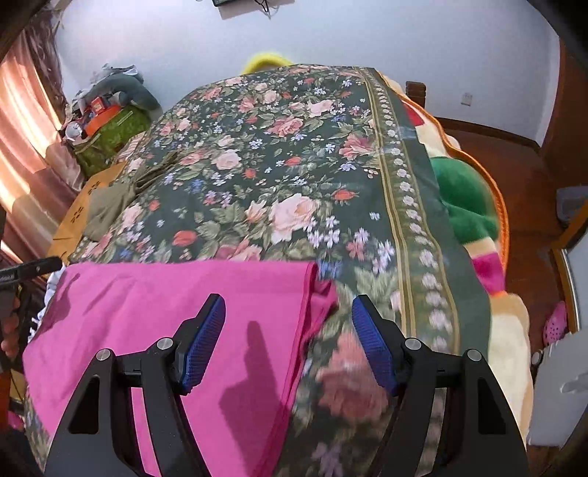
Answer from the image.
Q: Which has the larger distance to the camera, the spot at pixel (273, 389) or the spot at pixel (255, 193)?
A: spot at pixel (255, 193)
Q: Which has the larger distance to the camera, the spot at pixel (97, 259) or the spot at pixel (420, 356)?
A: spot at pixel (97, 259)
Q: Which has the larger distance to the camera, the spot at pixel (210, 303) or the spot at pixel (371, 289)?
A: spot at pixel (371, 289)
Q: Tell me how far it is between the spot at pixel (97, 259) and the spot at pixel (420, 356). In m, please. Leave out the unit.
A: 0.385
